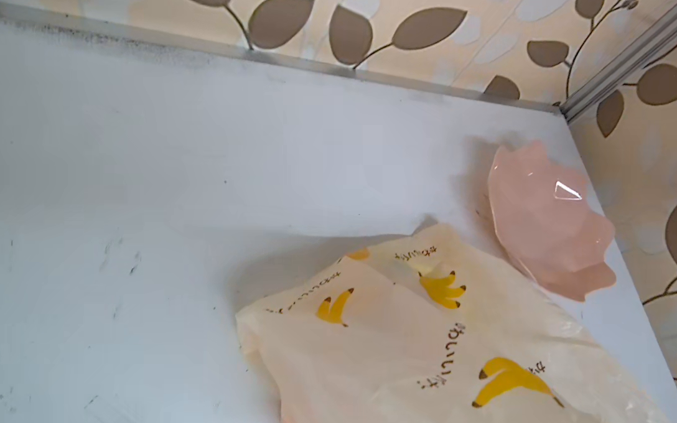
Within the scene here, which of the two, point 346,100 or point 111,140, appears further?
point 346,100

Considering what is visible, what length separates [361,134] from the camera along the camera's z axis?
610 mm

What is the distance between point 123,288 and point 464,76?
62.6 centimetres

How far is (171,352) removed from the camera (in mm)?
403

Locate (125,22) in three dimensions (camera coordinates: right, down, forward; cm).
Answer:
(-25.9, -21.6, 56.1)

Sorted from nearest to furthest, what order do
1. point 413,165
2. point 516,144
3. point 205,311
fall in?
point 205,311
point 413,165
point 516,144

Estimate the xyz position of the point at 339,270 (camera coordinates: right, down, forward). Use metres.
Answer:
(0.003, 0.057, 0.423)

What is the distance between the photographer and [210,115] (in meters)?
0.535

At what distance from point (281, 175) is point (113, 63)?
0.220 metres

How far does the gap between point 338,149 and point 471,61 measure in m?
0.318

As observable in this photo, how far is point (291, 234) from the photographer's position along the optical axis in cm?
50.1

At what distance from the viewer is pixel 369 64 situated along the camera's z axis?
0.688 meters

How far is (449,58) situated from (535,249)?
1.085ft

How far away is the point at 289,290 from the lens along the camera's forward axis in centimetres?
42.3

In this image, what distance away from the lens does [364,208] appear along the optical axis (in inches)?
21.84

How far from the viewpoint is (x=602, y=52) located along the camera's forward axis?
0.758 m

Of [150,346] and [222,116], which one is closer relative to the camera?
[150,346]

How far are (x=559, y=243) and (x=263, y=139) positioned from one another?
0.487 m

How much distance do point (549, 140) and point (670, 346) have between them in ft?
1.390

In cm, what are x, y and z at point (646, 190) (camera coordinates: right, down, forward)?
(59.9, -3.9, 75.0)

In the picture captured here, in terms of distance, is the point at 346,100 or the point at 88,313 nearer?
the point at 88,313

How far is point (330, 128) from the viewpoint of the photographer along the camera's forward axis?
59.6 cm

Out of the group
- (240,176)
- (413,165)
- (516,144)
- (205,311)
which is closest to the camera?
(205,311)
